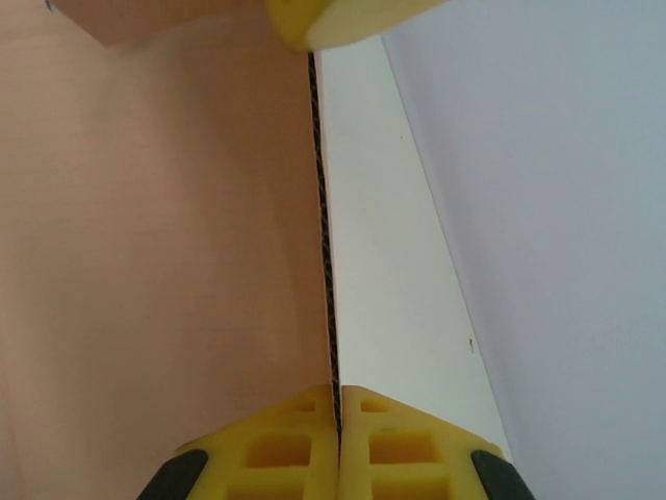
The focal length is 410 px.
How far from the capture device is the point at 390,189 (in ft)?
1.319

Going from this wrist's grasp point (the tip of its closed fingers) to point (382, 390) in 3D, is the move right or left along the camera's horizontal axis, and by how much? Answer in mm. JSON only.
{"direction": "right", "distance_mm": 36}

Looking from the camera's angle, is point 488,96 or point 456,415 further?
point 488,96

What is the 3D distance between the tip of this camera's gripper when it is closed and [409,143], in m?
0.411

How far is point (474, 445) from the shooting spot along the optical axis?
66 mm

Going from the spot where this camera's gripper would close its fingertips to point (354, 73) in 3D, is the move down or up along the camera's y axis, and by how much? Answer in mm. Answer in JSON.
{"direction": "up", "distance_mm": 208}

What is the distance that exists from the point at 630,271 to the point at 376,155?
32.8cm

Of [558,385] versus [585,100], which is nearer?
[585,100]

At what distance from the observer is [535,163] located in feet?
1.591

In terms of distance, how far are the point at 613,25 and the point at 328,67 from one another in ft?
0.972

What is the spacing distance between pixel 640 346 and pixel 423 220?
0.307 m

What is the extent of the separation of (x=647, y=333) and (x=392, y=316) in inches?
13.38

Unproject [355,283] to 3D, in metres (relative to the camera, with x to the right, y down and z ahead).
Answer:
(0.016, 0.027, 0.320)

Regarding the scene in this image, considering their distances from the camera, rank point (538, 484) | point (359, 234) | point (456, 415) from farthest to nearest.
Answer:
point (538, 484), point (456, 415), point (359, 234)

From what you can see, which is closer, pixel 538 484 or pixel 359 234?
pixel 359 234

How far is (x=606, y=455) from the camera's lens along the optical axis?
21.32 inches

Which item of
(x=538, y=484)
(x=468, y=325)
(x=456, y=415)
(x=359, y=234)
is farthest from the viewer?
(x=538, y=484)

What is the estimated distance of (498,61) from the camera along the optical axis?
0.474 meters

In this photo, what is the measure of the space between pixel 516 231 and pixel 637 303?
15.5 cm

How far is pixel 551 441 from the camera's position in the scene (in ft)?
1.903

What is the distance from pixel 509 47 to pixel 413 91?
12.4cm

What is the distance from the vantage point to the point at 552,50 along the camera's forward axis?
0.440 m

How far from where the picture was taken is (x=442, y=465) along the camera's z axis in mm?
61

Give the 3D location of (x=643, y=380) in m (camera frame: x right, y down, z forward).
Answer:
(0.374, 0.159, 0.488)

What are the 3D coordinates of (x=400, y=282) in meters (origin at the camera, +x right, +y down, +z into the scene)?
(0.060, 0.031, 0.375)

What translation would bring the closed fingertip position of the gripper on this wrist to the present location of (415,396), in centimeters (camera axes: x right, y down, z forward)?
(6.9, 9.2, 25.8)

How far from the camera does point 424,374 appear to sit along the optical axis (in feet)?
1.220
